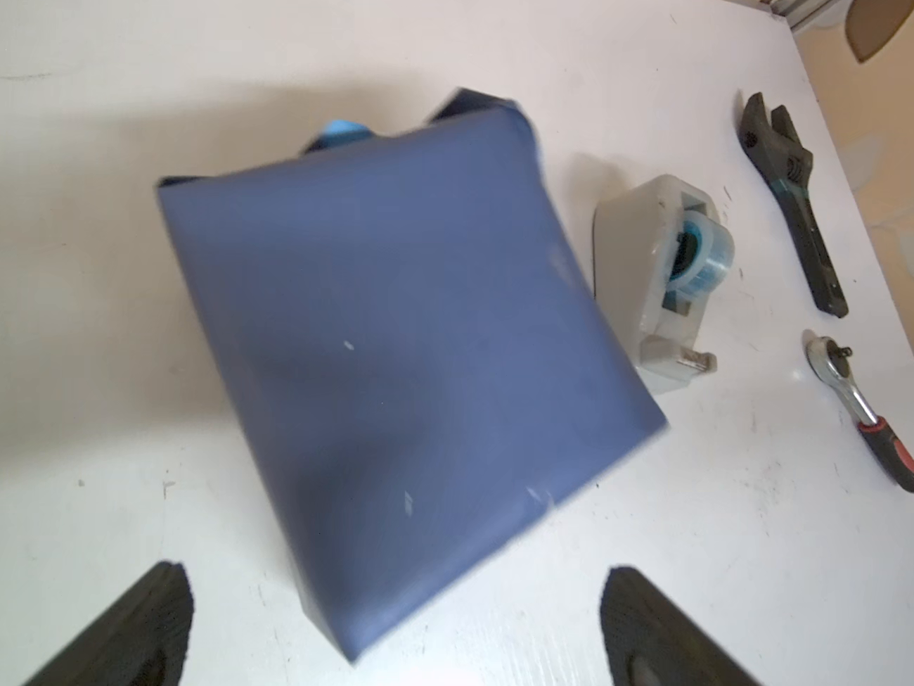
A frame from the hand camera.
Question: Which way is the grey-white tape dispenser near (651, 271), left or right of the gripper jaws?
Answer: Right.

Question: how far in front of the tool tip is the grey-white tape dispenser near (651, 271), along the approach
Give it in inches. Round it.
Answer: 8 inches.

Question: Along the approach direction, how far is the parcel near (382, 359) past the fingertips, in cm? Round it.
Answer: 6 centimetres.

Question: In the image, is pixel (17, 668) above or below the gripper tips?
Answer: Below.

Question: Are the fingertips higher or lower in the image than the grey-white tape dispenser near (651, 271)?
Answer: Lower.

